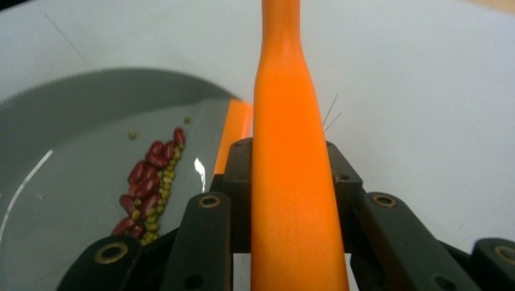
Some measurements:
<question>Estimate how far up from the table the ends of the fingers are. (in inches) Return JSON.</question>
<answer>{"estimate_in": 1.9}</answer>
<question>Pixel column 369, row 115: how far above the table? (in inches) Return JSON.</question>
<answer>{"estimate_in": 0.0}</answer>
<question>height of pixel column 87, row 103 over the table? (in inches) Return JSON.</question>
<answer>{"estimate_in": 0.9}</answer>
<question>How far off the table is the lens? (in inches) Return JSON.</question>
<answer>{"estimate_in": 5.7}</answer>
